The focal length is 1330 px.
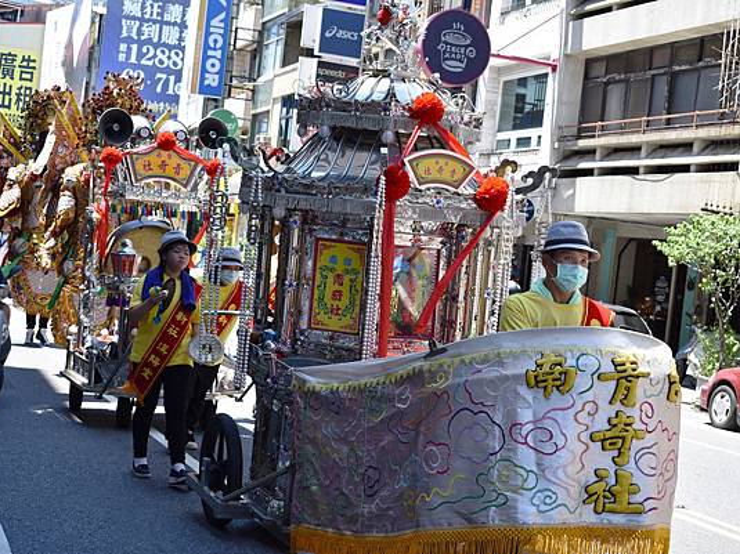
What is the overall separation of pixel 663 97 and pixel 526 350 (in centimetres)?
2265

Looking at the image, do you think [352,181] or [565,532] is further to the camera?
[352,181]

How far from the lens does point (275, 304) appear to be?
955cm

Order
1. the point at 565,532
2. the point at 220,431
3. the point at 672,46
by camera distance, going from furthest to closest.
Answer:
the point at 672,46 → the point at 220,431 → the point at 565,532

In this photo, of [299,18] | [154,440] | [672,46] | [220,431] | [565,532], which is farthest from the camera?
[299,18]

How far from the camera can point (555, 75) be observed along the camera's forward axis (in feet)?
101

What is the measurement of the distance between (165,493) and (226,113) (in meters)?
20.5

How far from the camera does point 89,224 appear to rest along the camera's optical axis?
14003 mm

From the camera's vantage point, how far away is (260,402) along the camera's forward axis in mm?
8241

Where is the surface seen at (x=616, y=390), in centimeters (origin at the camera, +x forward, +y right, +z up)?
(551, 102, -47)

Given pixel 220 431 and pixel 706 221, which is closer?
pixel 220 431

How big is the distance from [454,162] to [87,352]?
5352mm

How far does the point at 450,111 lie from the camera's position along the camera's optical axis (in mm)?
9519

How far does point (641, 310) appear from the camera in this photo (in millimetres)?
28699

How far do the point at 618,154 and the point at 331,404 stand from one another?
23.0m

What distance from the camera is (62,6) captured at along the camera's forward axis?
56.9 metres

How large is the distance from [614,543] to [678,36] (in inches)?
887

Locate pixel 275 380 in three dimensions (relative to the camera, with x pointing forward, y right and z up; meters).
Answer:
(7.89, -0.56, -0.62)

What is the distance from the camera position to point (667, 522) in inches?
222

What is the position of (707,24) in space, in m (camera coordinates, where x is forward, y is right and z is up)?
(25.18, 6.41, 4.81)

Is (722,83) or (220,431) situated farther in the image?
(722,83)

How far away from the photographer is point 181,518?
329 inches

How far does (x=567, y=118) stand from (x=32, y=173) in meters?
15.2
